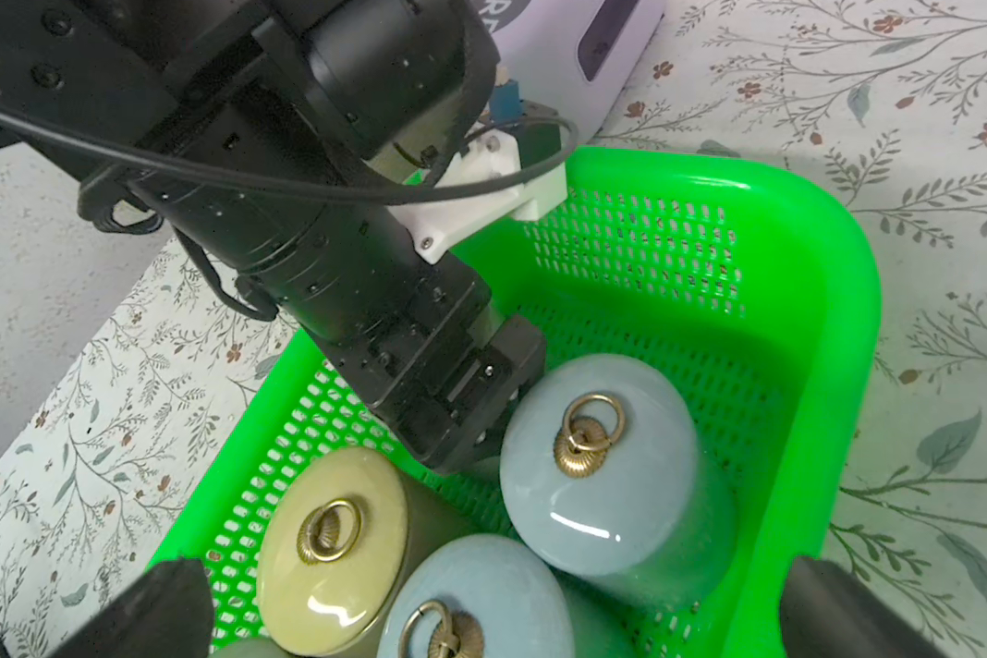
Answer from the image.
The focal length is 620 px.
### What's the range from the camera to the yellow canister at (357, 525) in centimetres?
26.1

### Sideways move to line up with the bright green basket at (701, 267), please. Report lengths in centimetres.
10.4 to the right

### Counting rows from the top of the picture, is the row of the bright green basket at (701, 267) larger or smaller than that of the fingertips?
smaller

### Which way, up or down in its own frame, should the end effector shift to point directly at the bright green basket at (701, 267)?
down

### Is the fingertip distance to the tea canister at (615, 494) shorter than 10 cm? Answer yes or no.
no

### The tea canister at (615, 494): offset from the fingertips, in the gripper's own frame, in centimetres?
4.2 to the right, 8.7 down, 10.1 forward

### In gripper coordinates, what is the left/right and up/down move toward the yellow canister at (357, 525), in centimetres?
5.9 to the left, 12.6 down

